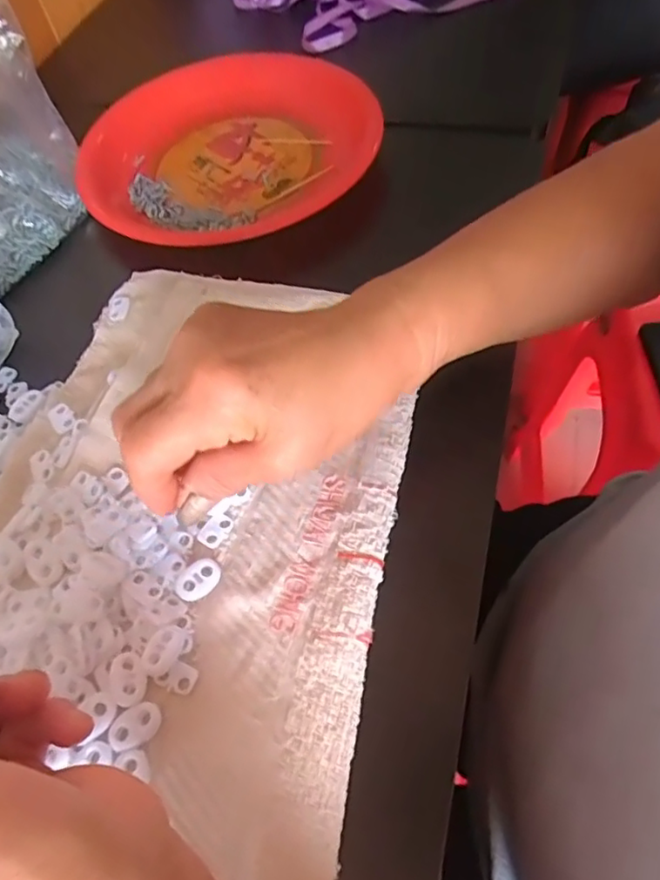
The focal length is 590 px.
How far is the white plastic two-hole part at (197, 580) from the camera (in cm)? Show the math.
Edge pixels: (179, 598), (216, 561)
True span ≈ 2.4 cm
Apparent span = sqrt((216 - 179)^2 + (598 - 561)^2) = 52 px
Depth = focal length * true span / apparent span = 590 * 2.4 / 52 = 27.2 cm
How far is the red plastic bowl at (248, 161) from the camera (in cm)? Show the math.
Edge pixels: (77, 186), (382, 111)
True span ≈ 23.9 cm
Apparent span = sqrt((382 - 77)^2 + (186 - 111)^2) = 314 px
Depth = focal length * true span / apparent span = 590 * 23.9 / 314 = 44.9 cm
